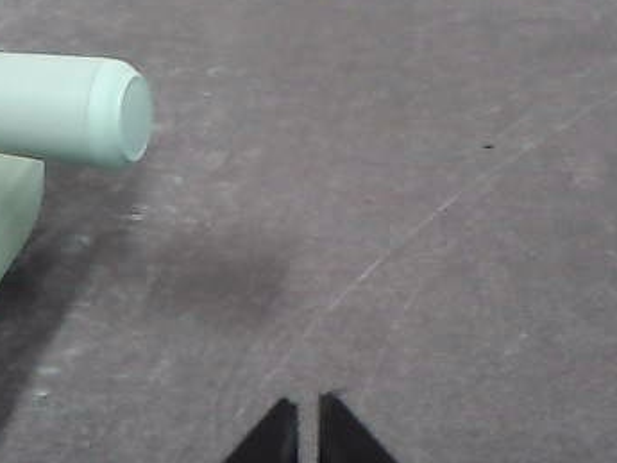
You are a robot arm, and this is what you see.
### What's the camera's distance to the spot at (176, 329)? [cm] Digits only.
31.7

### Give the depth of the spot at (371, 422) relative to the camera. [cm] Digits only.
27.8

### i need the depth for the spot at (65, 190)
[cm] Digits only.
40.3

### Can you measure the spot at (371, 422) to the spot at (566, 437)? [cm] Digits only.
6.5

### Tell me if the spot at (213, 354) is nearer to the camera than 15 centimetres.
No

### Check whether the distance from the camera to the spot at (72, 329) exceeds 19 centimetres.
Yes

